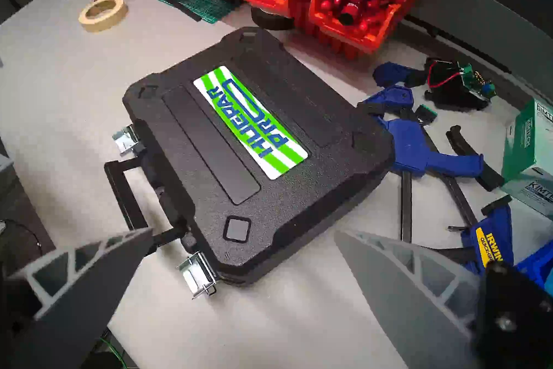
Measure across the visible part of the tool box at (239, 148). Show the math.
True span ≈ 22.0 cm
Edge pixels: (162, 206), (325, 84)
Apparent span = √((325 − 162)² + (206 − 84)²) = 204 px
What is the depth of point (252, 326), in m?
0.277
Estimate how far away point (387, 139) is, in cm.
24.7
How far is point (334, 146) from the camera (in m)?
0.249
